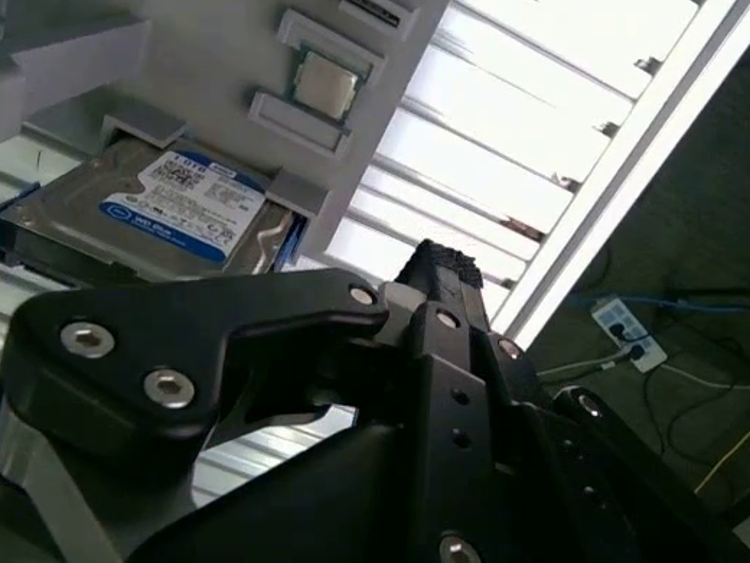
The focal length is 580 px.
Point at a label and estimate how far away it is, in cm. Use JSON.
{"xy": [199, 205], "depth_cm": 29.2}
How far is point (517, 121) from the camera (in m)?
0.344
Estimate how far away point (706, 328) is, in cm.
136.4
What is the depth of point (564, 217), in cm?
37.5
